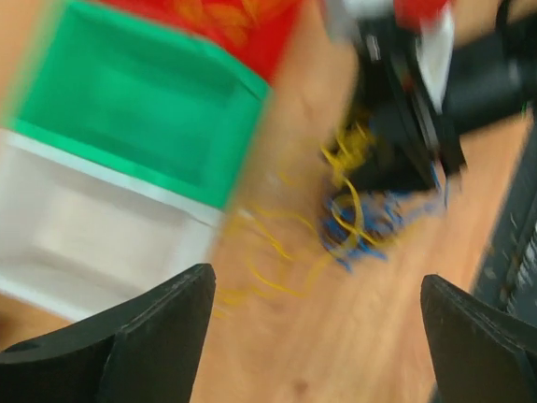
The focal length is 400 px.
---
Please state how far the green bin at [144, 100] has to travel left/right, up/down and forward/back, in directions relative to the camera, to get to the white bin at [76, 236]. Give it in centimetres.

6.6 left / 13.5 down / 0.5 back

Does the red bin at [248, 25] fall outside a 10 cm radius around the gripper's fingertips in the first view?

yes

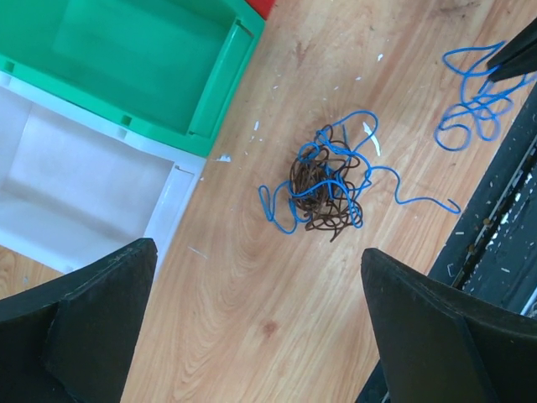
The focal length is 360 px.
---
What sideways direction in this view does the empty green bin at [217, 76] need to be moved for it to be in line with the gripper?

right

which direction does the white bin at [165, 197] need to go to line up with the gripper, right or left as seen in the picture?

right

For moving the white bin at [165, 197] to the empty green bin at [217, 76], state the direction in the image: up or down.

up

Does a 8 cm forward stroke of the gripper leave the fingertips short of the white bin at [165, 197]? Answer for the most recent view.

yes

